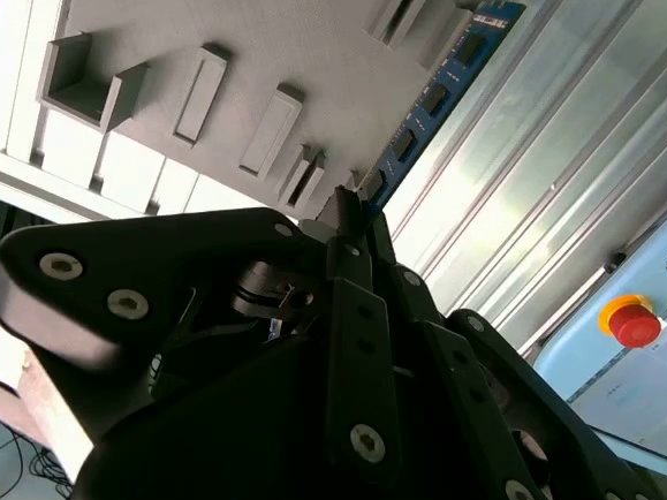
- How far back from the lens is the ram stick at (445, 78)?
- Approx. 164mm.
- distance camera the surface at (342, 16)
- Approx. 250mm.
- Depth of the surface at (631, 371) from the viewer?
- Approx. 360mm.
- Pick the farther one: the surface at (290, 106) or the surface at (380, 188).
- The surface at (290, 106).
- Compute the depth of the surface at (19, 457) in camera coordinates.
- Approx. 1499mm.
